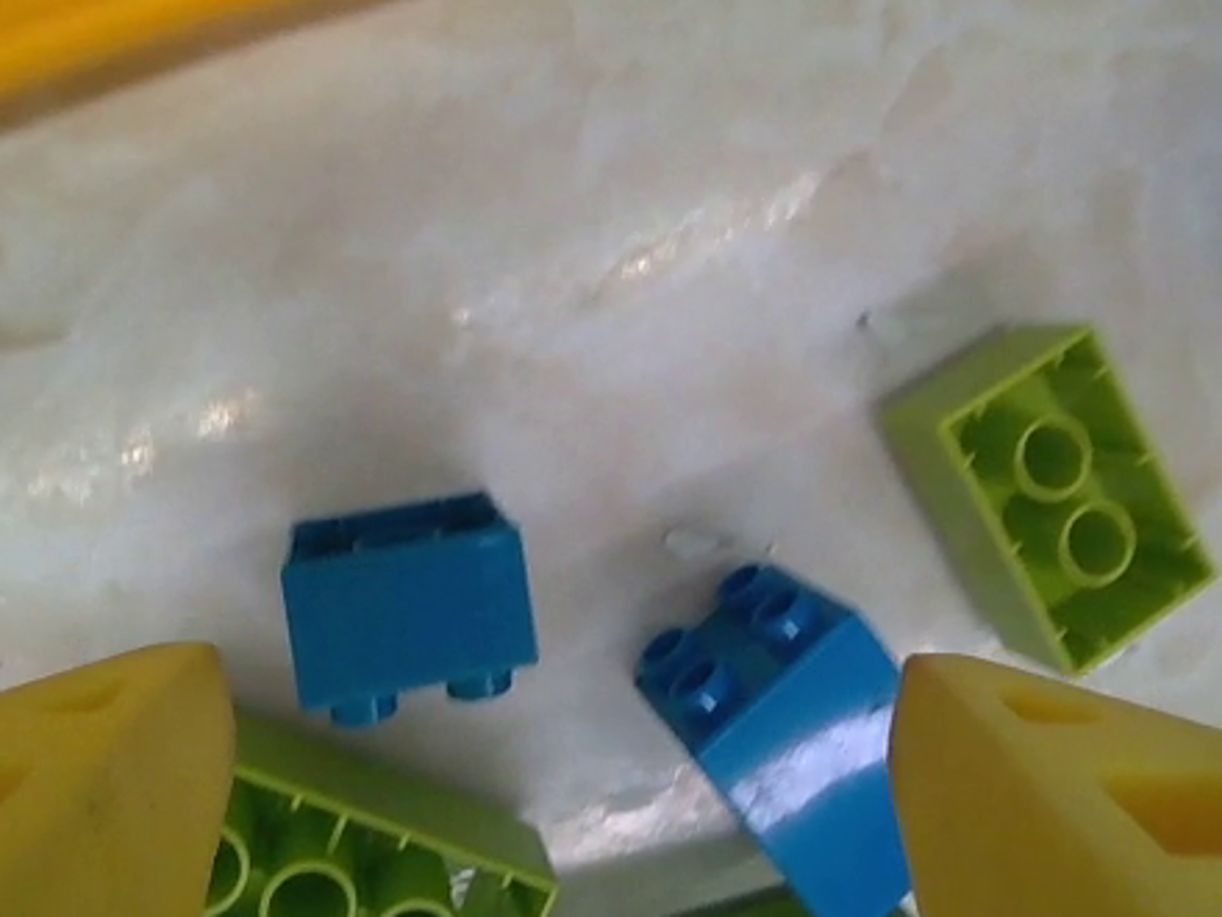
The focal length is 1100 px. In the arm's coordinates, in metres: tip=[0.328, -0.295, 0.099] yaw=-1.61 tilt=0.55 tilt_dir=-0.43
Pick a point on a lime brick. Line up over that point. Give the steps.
Lime brick: pixel (1051, 493)
Going straight down, the gripper lands at: (471, 586)
Offset right in the image ≈ 0.095 m
Offset up in the image ≈ 0.009 m
Image right, in the arm's axes = (cos(yaw), sin(yaw)) = (cos(-1.61), sin(-1.61)) = (-0.039, -0.999)
Image up, in the arm's axes = (-sin(yaw), cos(yaw)) = (0.999, -0.039)
Move = offset right × image right + offset up × image up = 0.095 × (-0.039, -0.999) + 0.009 × (0.999, -0.039) = (0.005, -0.095) m
Target = tip + move = (0.328, -0.295) + (0.005, -0.095) = (0.333, -0.390) m
Length of the move = √(0.005² + (-0.095)²) = 0.095 m
Lined up to begin with (within 0.02 m)? 0.095 ≥ 0.02, so no
